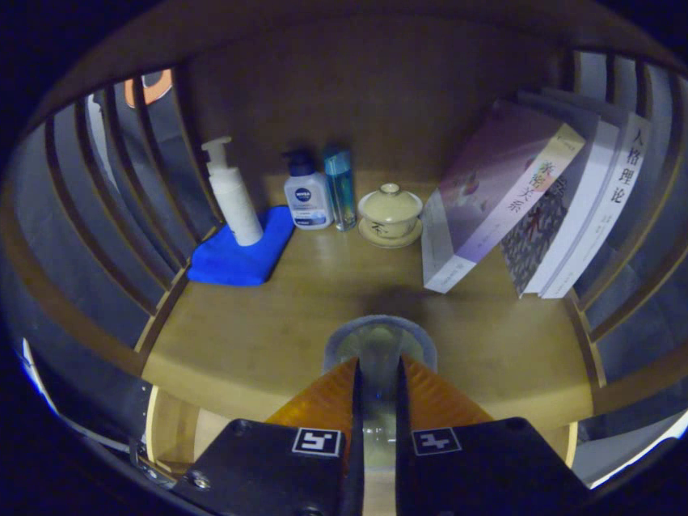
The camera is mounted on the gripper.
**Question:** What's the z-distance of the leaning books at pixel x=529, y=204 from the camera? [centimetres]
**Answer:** Around 16.7 cm.

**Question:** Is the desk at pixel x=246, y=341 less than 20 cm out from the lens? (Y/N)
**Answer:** N.

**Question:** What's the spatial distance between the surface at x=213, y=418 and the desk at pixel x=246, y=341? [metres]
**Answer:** Around 0.112 m.

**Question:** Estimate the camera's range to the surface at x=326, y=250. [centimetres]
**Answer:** Around 35.0 cm.

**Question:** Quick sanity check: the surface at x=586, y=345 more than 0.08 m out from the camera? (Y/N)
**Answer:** Y.

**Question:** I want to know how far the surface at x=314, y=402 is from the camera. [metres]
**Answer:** Around 0.090 m.

